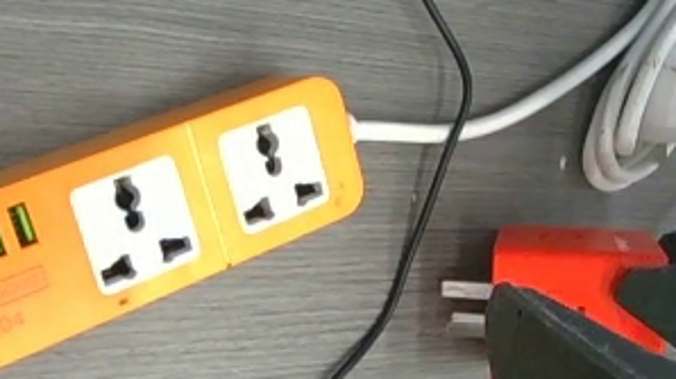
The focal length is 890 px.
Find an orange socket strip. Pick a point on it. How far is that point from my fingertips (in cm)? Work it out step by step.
Where the fingertips would meet: at (229, 302), depth ≈ 14.9 cm
Orange socket strip: at (3, 232), depth ≈ 24.9 cm
Ahead = object depth − fingertip depth = 24.9 − 14.9 = 10.0 cm
Right of the fingertips ≈ -6.5 cm
Down from the fingertips ≈ -0.7 cm
Total distance = √(ahead² + right² + down²) = √(10.0² + (-6.5)² + (-0.7)²) = 11.9 cm
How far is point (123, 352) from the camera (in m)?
0.302
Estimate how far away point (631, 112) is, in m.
0.363
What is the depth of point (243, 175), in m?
0.282
